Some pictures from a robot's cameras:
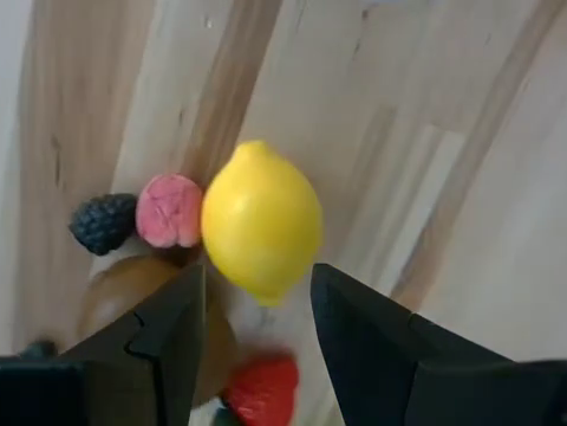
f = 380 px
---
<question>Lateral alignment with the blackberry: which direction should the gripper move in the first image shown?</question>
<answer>Left.</answer>
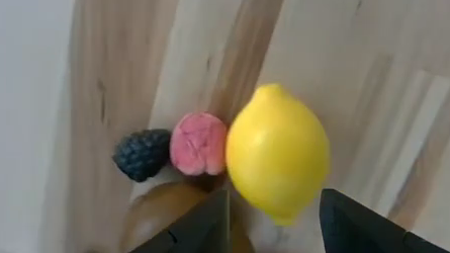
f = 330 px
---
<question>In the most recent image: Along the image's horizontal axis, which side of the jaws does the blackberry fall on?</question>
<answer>Left.</answer>
